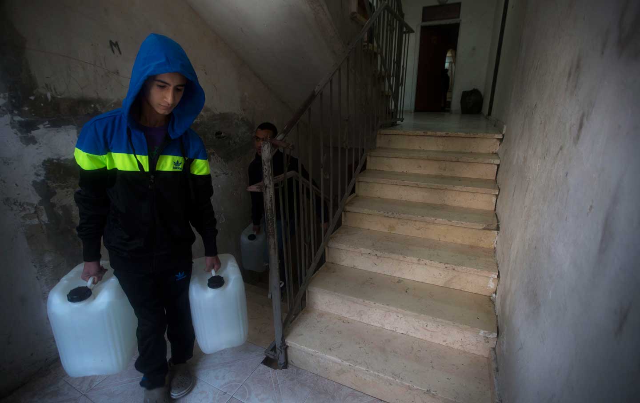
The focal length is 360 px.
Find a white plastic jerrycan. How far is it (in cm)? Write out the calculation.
Position in the image: (91, 324)
Opposite edges: (76, 266), (107, 373)
Size in the image = √((107 − 76)² + (373 − 266)²) = 111 px
True size ≈ 50.4 cm
Depth = focal length × true size ÷ size in the image = 360 × 50.4 ÷ 111 = 163.5 cm
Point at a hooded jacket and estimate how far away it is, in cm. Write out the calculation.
Position in the image: (139, 187)
Opposite edges: (138, 270), (158, 36)
Size in the image = √((158 − 138)² + (270 − 36)²) = 235 px
True size ≈ 101.1 cm
Depth = focal length × true size ÷ size in the image = 360 × 101.1 ÷ 235 = 154.9 cm
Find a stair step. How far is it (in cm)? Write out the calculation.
Position in the image: (407, 306)
Opposite edges: (311, 282), (495, 329)
Size in the image = √((495 − 311)² + (329 − 282)²) = 190 px
True size ≈ 106.0 cm
Depth = focal length × true size ÷ size in the image = 360 × 106.0 ÷ 190 = 200.8 cm
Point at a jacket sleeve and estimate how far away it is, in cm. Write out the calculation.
Position in the image: (91, 191)
Opposite edges: (91, 125), (91, 260)
Size in the image = 260 − 125 = 135 px
True size ≈ 55.4 cm
Depth = focal length × true size ÷ size in the image = 360 × 55.4 ÷ 135 = 147.7 cm
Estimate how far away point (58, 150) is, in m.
1.894
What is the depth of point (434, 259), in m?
2.081
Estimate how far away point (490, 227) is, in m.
2.132
